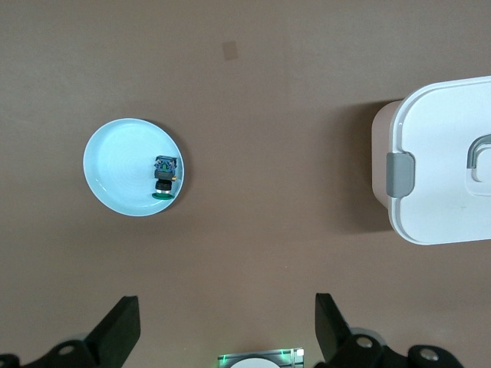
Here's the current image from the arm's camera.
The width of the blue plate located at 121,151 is 7 inches.
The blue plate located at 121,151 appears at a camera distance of 22 inches.
